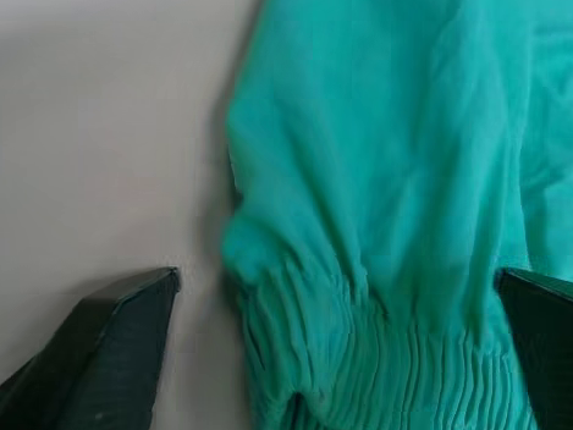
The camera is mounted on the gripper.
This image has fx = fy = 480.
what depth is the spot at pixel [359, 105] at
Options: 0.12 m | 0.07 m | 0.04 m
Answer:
0.12 m
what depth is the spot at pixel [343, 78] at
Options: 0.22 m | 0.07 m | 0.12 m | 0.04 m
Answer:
0.12 m
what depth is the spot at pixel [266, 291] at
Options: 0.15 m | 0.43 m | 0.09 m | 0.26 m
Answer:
0.09 m
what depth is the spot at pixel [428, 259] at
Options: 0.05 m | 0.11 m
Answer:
0.11 m
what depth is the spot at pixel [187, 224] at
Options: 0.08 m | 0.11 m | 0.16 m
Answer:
0.11 m
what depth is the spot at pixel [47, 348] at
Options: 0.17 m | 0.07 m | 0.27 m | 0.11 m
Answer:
0.07 m
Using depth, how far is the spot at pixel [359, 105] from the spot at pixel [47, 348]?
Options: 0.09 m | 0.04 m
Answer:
0.09 m
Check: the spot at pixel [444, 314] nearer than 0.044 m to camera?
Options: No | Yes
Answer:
No
